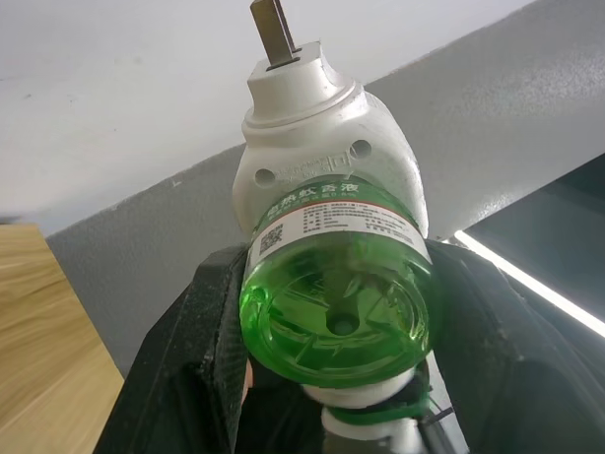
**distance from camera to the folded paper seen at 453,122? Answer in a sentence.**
I can't find the folded paper in this picture.

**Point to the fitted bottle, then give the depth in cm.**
336,286, 7.6 cm

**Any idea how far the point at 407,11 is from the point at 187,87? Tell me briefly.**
Looks like 28.8 cm.

